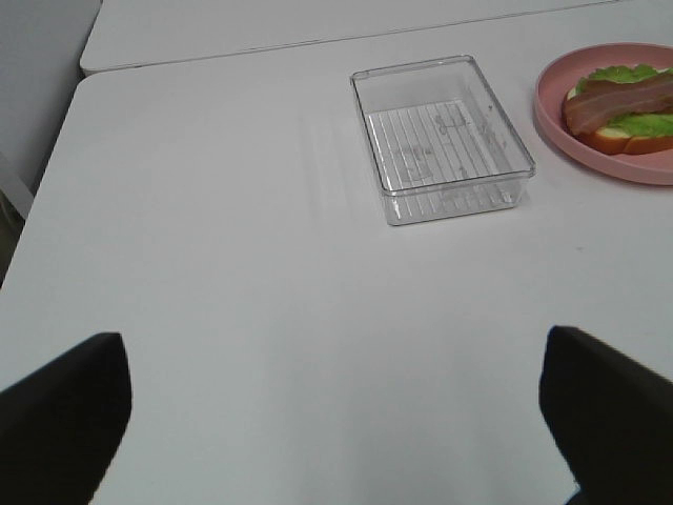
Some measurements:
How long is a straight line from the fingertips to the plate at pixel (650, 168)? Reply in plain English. The plate is 449 mm away.
